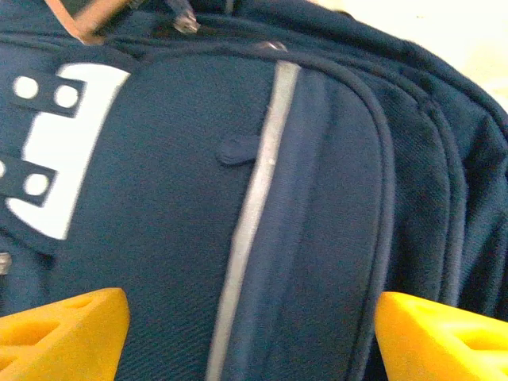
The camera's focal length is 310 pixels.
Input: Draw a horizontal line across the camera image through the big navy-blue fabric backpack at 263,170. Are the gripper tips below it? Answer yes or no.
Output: yes
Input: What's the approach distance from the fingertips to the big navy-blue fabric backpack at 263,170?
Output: ~0.055 m
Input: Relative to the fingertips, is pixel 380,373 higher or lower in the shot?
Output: lower
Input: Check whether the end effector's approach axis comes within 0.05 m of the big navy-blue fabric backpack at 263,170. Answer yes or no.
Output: yes
